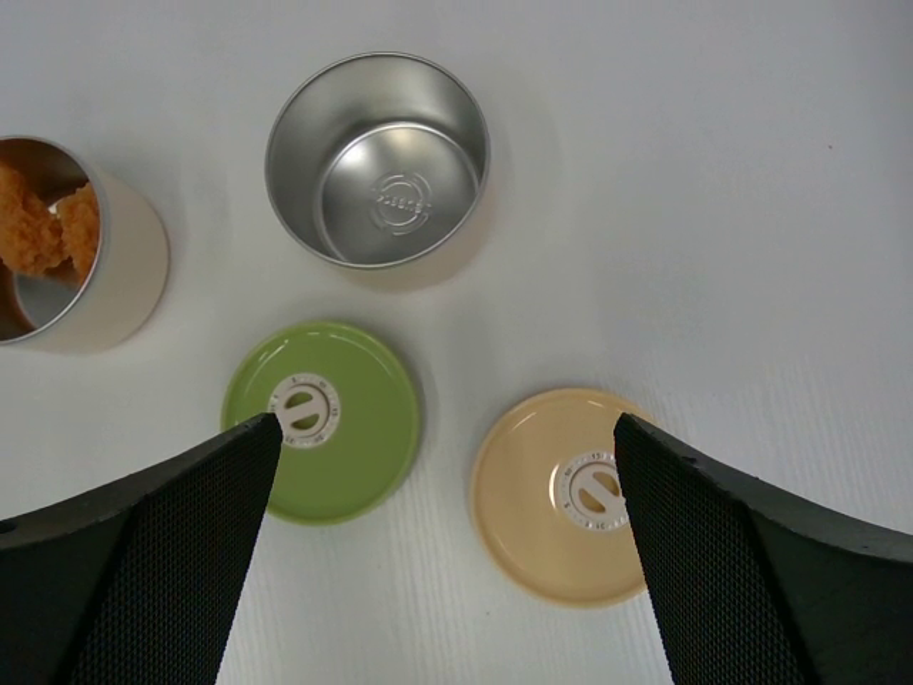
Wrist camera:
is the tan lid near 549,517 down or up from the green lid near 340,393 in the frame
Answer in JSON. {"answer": "down"}
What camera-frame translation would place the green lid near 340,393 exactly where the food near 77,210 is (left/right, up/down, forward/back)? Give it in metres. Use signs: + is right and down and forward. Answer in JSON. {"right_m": -0.149, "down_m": -0.104, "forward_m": -0.004}
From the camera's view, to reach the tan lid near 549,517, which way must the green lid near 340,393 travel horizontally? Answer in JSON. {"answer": "right"}
